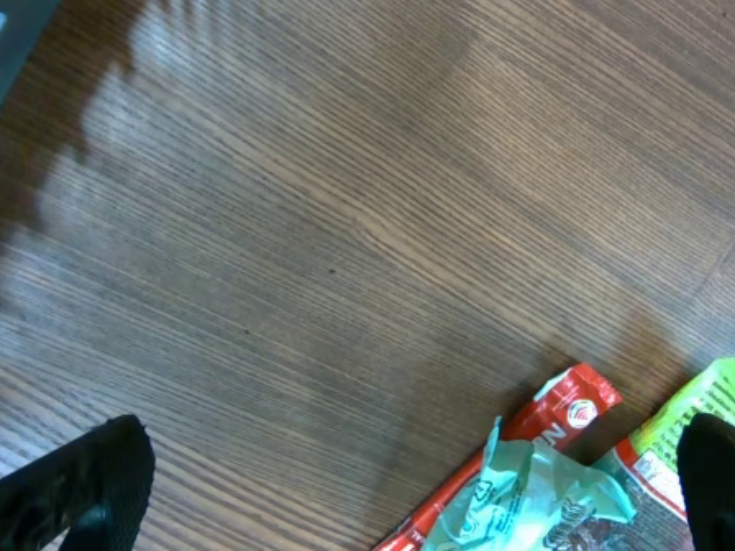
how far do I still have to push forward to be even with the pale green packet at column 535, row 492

3.2 inches forward.

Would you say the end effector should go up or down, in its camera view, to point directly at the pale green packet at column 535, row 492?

Down, as the camera sees it.

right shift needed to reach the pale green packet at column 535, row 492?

Yes

